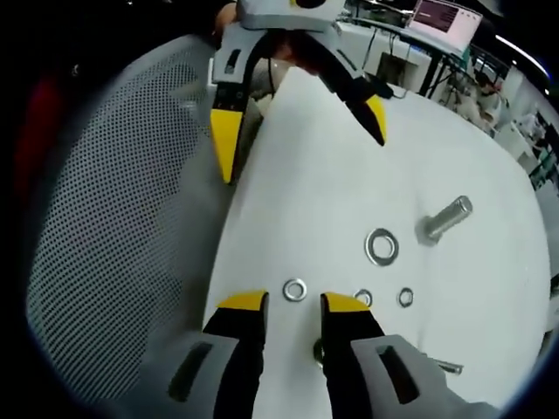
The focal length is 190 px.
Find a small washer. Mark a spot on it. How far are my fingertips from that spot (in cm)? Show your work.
Where the fingertips would meet: at (292, 298), depth ≈ 12.5 cm
Small washer: at (295, 289), depth ≈ 14.0 cm
Ahead = object depth - fingertip depth = 14.0 - 12.5 = 1.5 cm
Right of the fingertips ≈ 0.3 cm
Down from the fingertips ≈ -0.1 cm
Straight-line distance = √(ahead² + right² + down²) = √(1.5² + 0.3² + (-0.1)²) = 1.5 cm
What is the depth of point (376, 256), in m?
0.148
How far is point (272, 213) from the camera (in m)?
0.171
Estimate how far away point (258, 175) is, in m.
0.191
